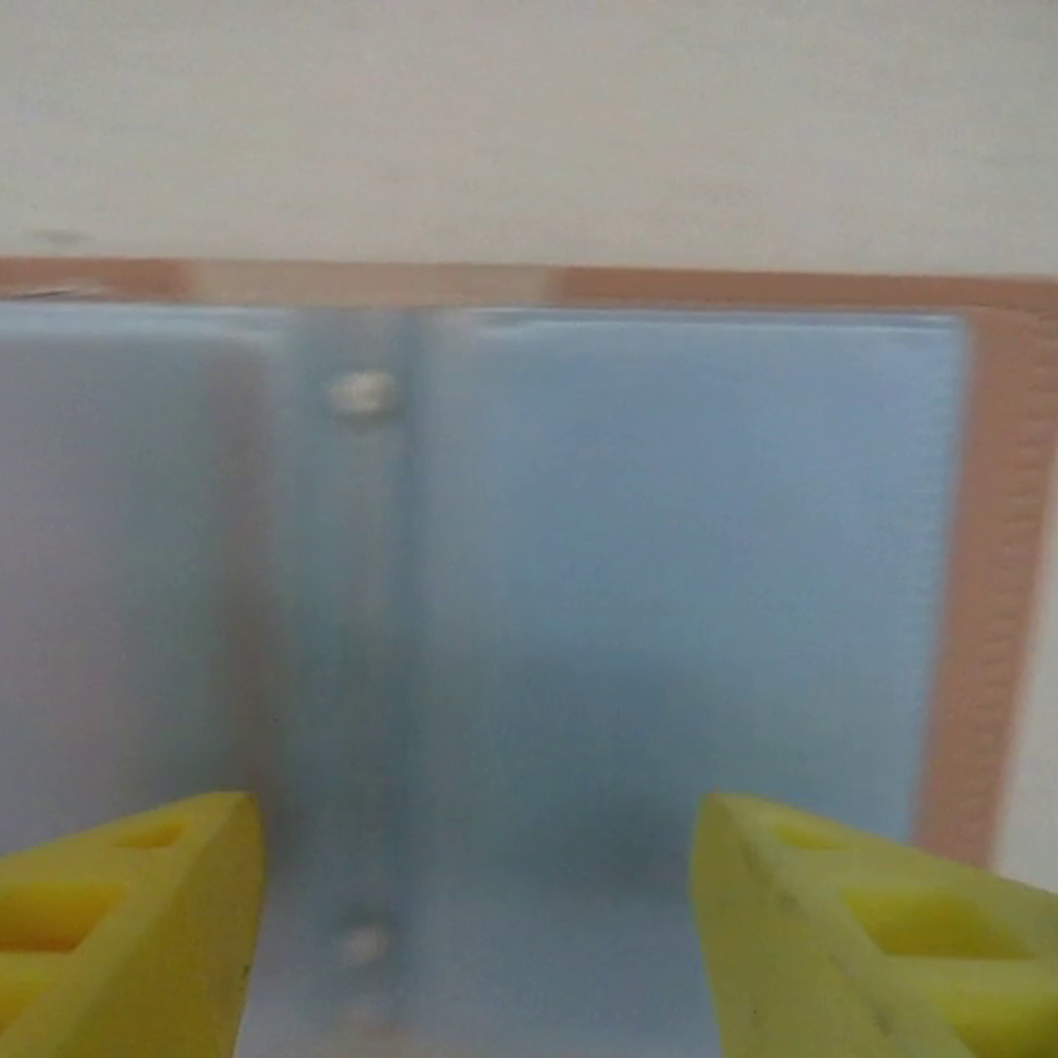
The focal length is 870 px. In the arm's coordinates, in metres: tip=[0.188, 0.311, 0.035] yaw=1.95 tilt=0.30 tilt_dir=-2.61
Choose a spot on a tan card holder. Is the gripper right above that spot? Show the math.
Tan card holder: pixel (1010, 552)
Spot straight below the gripper: (485, 764)
Error right in the picture ≈ 0.063 m
Error up in the picture ≈ 0.029 m
Picture right, in the arm's axes = (cos(yaw), sin(yaw)) = (cos(1.95), sin(1.95)) = (-0.370, 0.929)
Picture up, in the arm's axes = (-sin(yaw), cos(yaw)) = (-0.929, -0.370)
Move = error right × picture right + error up × picture up = 0.063 × (-0.370, 0.929) + 0.029 × (-0.929, -0.370) = (-0.050, 0.048) m
Goal = tip + move = (0.188, 0.311) + (-0.050, 0.048) = (0.138, 0.359) m
Distance to move = √((-0.050)² + 0.048²) = 0.069 m
Lined up (within 0.02 m)? 0.069 ≥ 0.02, so no
